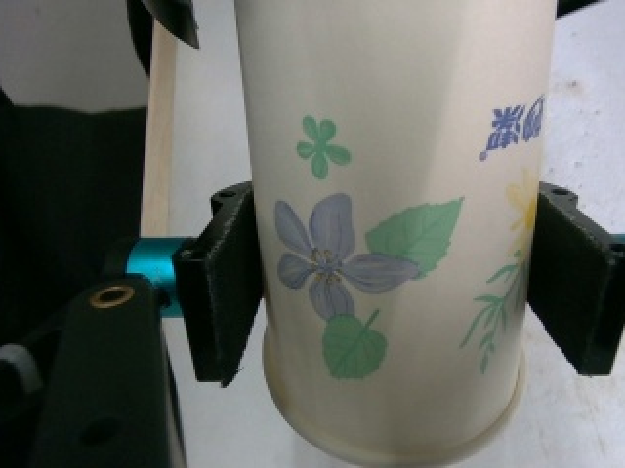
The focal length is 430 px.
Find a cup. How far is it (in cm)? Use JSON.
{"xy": [397, 84], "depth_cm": 6.8}
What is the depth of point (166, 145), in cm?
19.9
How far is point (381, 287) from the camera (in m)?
0.08
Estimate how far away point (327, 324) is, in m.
0.09
